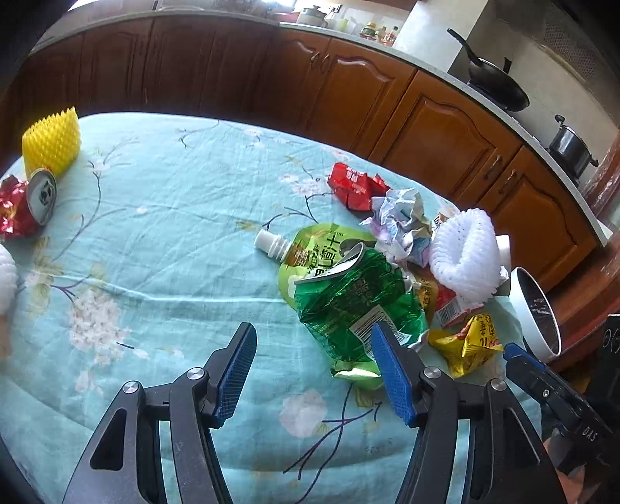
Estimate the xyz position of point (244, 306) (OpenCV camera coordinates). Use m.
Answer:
(-0.053, 0.033, 0.177)

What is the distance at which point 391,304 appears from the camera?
15.2 cm

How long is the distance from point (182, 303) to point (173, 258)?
0.043m

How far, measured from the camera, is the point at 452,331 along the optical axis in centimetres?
22.4

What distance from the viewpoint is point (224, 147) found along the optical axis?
1.001ft

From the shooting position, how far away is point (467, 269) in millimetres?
174

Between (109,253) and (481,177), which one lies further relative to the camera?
(481,177)

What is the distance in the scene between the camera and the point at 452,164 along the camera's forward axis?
2.271ft

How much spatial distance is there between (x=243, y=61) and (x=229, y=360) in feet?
4.534

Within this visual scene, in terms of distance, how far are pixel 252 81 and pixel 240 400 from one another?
56.42 inches

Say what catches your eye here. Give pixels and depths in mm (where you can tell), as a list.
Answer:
- wrinkled yellow snack packet (471,341): 162 mm
- shiny red wrapper (355,186): 271 mm
- puffy white foam net (463,256)
- spiky yellow foam sleeve (52,140)
- pale green spouted pouch (310,248)
- worktop (163,217): 199 mm

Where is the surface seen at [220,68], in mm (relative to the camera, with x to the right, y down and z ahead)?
(-469, -963, 854)

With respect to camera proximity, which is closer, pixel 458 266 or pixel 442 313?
pixel 458 266

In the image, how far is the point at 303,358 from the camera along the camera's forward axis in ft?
0.536

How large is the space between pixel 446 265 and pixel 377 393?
11.8 cm

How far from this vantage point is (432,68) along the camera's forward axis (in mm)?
563

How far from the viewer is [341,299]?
0.145m

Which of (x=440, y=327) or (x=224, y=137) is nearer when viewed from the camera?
(x=440, y=327)
